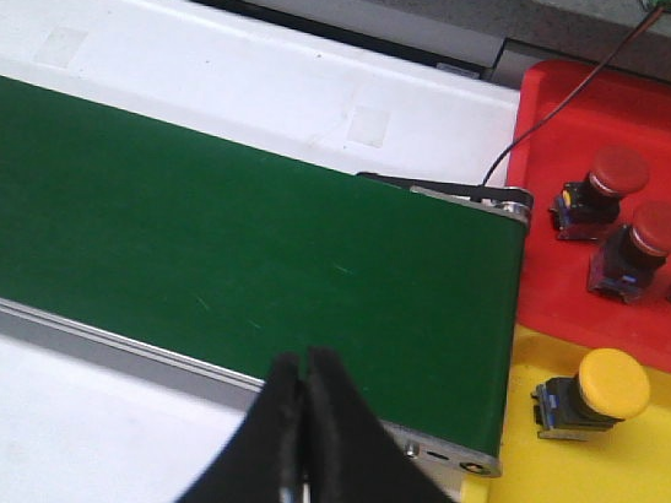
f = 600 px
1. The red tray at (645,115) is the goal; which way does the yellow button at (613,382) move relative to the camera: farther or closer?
farther
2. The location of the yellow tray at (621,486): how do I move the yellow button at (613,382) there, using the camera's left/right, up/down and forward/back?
right by 28 millimeters, then down by 74 millimeters, then forward by 45 millimeters
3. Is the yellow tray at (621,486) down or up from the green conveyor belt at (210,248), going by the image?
down
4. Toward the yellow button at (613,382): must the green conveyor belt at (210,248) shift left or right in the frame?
right
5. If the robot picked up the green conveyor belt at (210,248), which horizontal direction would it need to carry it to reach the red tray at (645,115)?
right
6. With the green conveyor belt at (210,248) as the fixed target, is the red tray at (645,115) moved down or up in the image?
down
